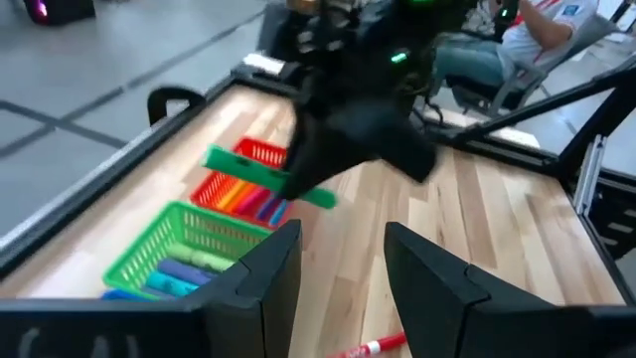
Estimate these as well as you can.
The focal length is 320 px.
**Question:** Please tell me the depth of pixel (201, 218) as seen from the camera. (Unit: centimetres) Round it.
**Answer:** 37

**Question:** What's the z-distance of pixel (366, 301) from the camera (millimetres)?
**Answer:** 378

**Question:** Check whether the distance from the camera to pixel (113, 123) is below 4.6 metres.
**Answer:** yes

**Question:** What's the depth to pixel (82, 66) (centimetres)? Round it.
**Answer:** 232

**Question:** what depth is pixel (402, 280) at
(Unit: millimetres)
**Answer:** 89

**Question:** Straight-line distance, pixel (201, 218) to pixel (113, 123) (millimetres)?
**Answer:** 1894

